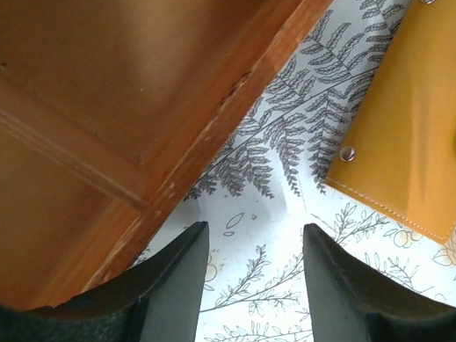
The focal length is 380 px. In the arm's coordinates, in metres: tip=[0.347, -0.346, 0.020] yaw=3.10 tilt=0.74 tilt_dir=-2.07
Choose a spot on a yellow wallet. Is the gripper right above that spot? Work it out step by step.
Yellow wallet: at (403, 165)
Going straight down, the gripper lands at: (245, 220)
Error right in the picture ≈ 0.066 m
Error up in the picture ≈ 0.023 m
Picture right, in the arm's axes = (cos(yaw), sin(yaw)) = (cos(3.10), sin(3.10)) = (-0.999, 0.042)
Picture up, in the arm's axes = (-sin(yaw), cos(yaw)) = (-0.042, -0.999)
Move = error right × picture right + error up × picture up = 0.066 × (-0.999, 0.042) + 0.023 × (-0.042, -0.999) = (-0.067, -0.020) m
Goal = tip + move = (0.347, -0.346) + (-0.067, -0.020) = (0.280, -0.366) m
Length of the move = √((-0.067)² + (-0.020)²) = 0.070 m
Lined up (within 0.02 m)? 0.070 ≥ 0.02, so no
